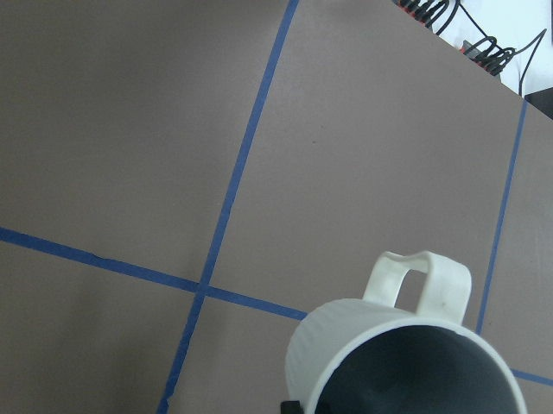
Could you check if the spot at (266, 166) is closer to the camera than 0.7 metres? (yes/no)
yes

which one closer to camera, the spot at (342, 25) or the spot at (374, 401)?
the spot at (374, 401)

Find the distance between the spot at (514, 155) and the camera. Measure in m.
0.600 metres

I want the one farther from the camera, the spot at (349, 277) or the spot at (72, 75).
the spot at (349, 277)

